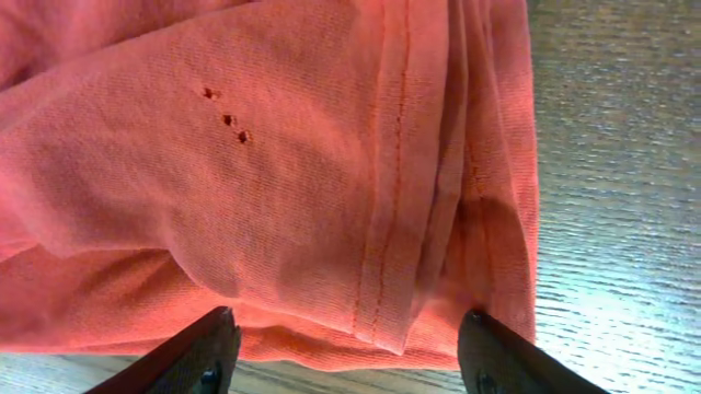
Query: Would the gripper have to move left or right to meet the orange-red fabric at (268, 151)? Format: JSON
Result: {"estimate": "left"}
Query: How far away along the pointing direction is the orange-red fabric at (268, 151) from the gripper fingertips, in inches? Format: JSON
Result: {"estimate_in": 0.8}
